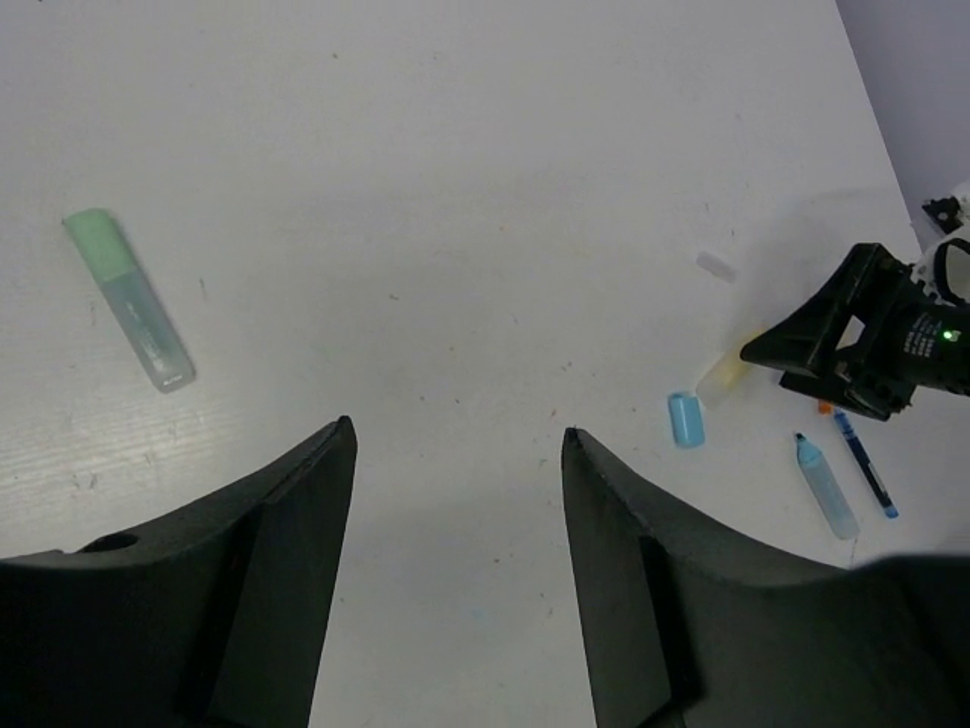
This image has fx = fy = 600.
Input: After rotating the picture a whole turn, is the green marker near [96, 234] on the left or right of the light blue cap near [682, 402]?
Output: Left.
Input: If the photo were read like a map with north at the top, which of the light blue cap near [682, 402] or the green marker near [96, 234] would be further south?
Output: The light blue cap.
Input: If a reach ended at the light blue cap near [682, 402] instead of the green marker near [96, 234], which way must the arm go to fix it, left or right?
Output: Left.
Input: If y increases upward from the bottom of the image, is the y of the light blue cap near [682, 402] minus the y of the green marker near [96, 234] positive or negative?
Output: Negative.
